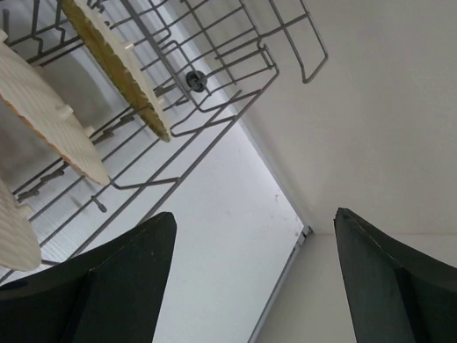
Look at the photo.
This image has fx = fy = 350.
I need to move sideways to line up with the rack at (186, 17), and the move is 0.107 m to the left.
I need to move sideways to line up with the plate at (112, 54), and the move is 0.114 m to the left.
The distance between the lens and the rack is 0.493 m.
Along the tool axis, the plate at (112, 54) sits beyond the tool tip by 0.161 m.
